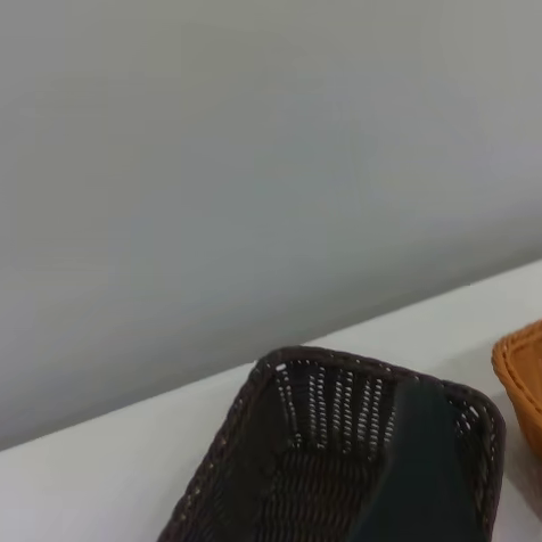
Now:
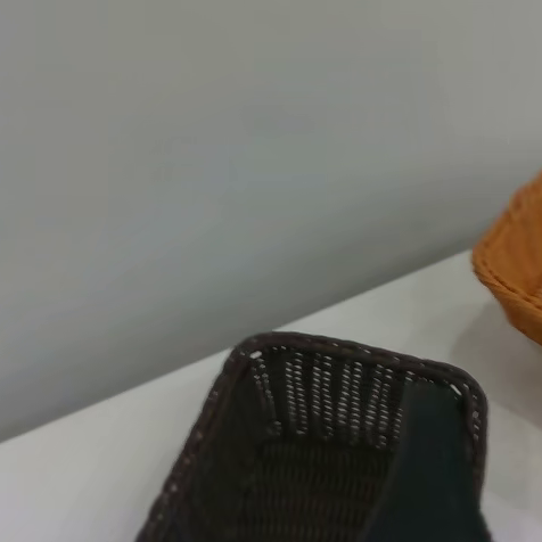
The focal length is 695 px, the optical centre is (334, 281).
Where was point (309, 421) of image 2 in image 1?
[328, 435]
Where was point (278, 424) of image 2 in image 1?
[299, 436]
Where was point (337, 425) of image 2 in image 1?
[356, 440]
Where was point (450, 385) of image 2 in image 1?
[469, 407]
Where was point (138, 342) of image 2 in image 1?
[168, 349]
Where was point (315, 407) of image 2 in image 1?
[336, 421]
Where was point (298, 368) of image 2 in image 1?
[321, 382]
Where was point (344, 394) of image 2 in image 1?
[364, 410]
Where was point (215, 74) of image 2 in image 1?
[256, 98]
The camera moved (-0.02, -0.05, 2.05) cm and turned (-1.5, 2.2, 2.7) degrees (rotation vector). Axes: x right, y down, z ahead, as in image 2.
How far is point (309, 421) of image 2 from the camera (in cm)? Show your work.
In image 1: (328, 435)
Lens distortion: small
Without the rotation = (328, 435) rotated by (1.5, -2.2, -2.7) degrees = (308, 417)
Disparity in y = 417 − 421 = -4 px, too small to triangulate
Depth by eye ≈ 60.4 cm
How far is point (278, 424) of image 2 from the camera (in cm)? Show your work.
In image 1: (299, 436)
Lens distortion: small
Without the rotation = (299, 436) rotated by (1.5, -2.2, -2.7) degrees = (279, 419)
Disparity in y = 419 − 424 = -5 px, too small to triangulate
Depth by eye ≈ 61.0 cm
